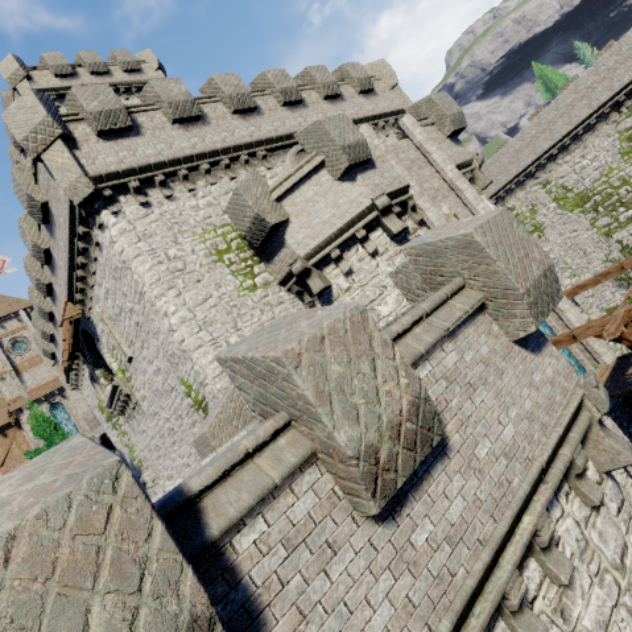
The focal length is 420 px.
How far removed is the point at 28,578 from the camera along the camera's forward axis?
246 cm

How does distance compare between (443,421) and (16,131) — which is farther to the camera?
(16,131)

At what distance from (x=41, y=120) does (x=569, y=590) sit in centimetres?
1695

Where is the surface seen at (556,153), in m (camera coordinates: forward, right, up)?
(35.22, 18.86, 12.89)

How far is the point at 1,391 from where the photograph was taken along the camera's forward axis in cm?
3828

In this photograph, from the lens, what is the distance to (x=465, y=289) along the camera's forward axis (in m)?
6.97

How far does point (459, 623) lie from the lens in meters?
4.36

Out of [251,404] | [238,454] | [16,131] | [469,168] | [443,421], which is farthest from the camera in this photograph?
[469,168]

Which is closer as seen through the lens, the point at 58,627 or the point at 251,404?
the point at 58,627

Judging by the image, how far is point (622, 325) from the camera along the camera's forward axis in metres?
11.0

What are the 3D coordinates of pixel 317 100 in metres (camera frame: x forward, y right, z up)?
(21.38, 0.00, 10.87)

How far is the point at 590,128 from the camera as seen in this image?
33490 millimetres

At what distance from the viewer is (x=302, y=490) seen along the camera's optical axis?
4.12m

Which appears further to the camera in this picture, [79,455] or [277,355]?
[277,355]

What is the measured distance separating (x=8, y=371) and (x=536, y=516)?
146ft

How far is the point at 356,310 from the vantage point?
4.81 m

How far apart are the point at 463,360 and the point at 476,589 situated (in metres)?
2.73

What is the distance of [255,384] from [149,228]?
435 inches

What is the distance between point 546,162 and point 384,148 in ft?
88.9

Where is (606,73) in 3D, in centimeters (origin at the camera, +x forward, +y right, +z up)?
(3125, 2005, 1693)

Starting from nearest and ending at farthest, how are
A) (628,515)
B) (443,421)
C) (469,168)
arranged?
1. (443,421)
2. (628,515)
3. (469,168)

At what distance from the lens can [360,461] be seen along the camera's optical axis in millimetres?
4023

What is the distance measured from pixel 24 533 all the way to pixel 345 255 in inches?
503
